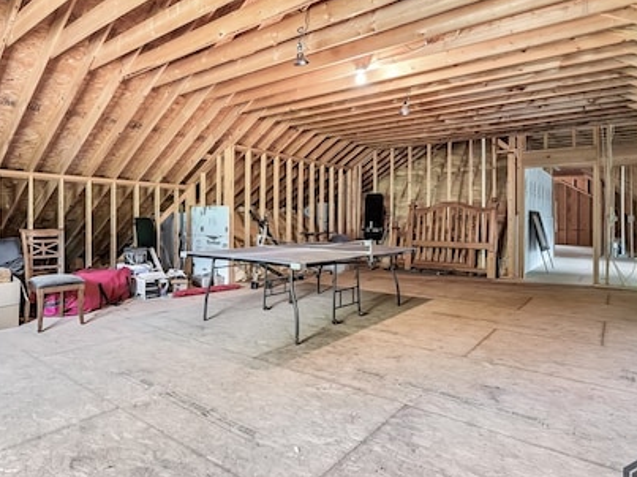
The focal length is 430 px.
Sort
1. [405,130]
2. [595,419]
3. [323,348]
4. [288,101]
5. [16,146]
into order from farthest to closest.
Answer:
[405,130] → [288,101] → [16,146] → [323,348] → [595,419]

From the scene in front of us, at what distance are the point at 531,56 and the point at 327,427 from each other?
4.44 meters

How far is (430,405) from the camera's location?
2756 mm

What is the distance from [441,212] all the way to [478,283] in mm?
1938

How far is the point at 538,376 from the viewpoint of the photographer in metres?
3.37

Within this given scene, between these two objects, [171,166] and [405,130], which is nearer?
[171,166]

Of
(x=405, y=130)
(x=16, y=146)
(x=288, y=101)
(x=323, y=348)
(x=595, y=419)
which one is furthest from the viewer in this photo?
(x=405, y=130)

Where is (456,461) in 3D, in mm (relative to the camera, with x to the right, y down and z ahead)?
(595, 1004, 2160)

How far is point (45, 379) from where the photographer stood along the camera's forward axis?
2718 millimetres

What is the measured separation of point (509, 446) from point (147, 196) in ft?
21.0

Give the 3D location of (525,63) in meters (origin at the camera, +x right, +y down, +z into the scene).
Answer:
(2.25, -1.96, 5.19)

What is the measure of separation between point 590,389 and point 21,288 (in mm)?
4939

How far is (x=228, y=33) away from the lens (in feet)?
12.7

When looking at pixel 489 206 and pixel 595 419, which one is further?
pixel 489 206

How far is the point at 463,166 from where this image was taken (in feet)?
32.2

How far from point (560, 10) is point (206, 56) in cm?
337

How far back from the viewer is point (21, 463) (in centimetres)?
179

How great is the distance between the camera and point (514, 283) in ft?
27.1

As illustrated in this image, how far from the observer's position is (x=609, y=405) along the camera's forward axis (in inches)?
116

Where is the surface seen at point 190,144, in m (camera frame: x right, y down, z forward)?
(-2.01, -1.47, 6.47)

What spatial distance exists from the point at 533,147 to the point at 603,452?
849cm

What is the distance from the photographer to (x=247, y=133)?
723 cm
